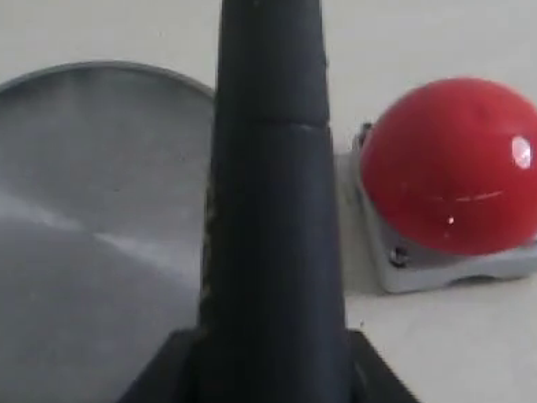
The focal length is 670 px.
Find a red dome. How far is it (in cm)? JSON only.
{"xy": [463, 158], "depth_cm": 28.8}
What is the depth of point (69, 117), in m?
0.38
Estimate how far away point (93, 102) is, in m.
0.38
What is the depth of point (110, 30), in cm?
43.0
